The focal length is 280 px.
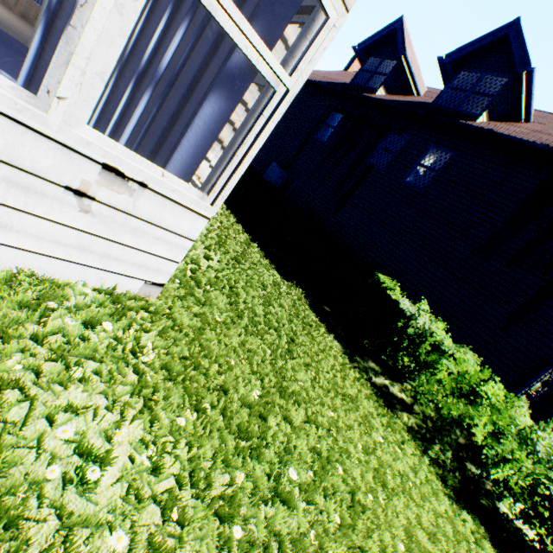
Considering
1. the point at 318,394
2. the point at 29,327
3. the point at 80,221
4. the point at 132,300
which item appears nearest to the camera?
the point at 29,327

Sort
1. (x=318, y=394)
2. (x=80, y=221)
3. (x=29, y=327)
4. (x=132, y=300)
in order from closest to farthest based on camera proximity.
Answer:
(x=29, y=327) < (x=80, y=221) < (x=132, y=300) < (x=318, y=394)

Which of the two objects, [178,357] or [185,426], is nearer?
[185,426]

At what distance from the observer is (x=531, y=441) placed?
4141mm

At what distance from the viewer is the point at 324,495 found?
2215mm

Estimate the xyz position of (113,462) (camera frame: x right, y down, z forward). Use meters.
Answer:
(-0.81, 0.92, 1.37)

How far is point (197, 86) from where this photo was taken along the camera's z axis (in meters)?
2.03

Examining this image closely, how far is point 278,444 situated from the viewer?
2.19 meters

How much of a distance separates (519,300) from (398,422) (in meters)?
6.05

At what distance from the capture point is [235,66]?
1844 millimetres

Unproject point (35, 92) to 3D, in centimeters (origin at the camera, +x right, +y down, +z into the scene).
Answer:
(-141, -108, 162)

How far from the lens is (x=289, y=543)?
5.57 ft

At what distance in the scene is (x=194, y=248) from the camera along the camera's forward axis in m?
3.91

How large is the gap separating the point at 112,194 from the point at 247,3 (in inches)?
62.1

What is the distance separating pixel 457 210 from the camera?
364 inches

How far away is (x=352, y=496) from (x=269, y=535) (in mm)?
1096

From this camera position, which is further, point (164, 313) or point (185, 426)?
point (164, 313)

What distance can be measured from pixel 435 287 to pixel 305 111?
1207cm

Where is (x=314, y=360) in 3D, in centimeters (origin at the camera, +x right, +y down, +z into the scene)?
(55, 122, 399)

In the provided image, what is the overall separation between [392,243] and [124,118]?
1000 cm

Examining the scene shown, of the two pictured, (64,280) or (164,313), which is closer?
(64,280)

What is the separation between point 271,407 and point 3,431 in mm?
1823

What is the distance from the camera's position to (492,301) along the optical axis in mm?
8023
